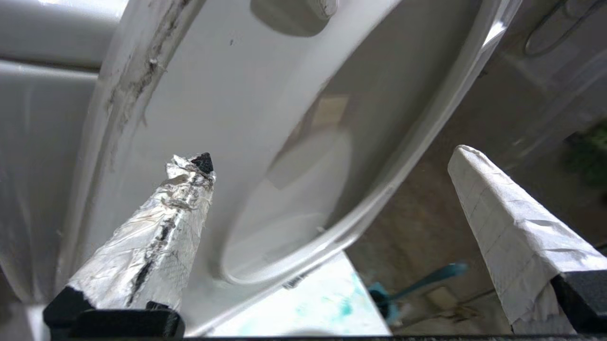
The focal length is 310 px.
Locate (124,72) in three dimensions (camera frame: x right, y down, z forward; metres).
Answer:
(-0.072, -0.041, 0.121)

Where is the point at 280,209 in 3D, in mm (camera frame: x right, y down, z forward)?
(-26, 36, 330)

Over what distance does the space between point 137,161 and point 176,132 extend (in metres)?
0.02

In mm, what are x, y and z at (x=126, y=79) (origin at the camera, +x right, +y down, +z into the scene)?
(-72, -38, 122)

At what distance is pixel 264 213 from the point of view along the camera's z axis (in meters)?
0.31

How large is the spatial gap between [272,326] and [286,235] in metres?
0.14

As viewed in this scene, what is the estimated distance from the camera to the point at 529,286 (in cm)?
8.0

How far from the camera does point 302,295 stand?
45.9 cm

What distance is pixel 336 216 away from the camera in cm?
41.2

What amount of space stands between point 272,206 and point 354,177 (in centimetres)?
12.4

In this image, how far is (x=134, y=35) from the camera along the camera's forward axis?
0.12m

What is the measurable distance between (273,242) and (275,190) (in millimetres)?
76

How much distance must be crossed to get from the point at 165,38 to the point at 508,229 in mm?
134

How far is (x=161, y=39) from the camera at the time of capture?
116 mm

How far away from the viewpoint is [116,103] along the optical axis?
12.5 centimetres

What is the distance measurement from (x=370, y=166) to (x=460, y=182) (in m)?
0.26

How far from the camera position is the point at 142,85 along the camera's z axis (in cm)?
12.2

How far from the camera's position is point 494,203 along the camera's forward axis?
9.7 cm
